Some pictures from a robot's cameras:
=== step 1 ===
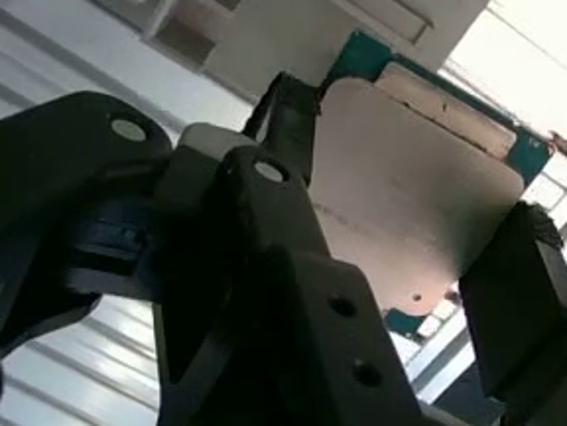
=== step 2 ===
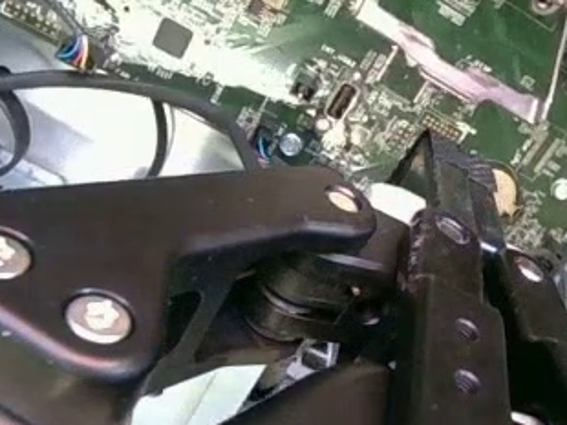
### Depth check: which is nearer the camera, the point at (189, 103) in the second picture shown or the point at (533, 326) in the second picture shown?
The point at (533, 326) in the second picture shown.

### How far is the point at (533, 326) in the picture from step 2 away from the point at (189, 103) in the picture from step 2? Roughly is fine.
0.17 m.

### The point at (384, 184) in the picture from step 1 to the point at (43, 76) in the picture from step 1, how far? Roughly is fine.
0.35 m.

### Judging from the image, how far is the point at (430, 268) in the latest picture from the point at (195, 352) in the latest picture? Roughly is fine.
0.04 m.

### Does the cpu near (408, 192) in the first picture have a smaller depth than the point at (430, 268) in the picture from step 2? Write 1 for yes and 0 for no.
0

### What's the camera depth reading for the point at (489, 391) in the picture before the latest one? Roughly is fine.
0.13 m.

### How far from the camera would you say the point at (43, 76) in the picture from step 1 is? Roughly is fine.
0.45 m.

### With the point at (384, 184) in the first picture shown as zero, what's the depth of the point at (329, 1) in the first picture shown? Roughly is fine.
0.26 m.

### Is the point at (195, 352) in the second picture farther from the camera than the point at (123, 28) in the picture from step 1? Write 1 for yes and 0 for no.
0

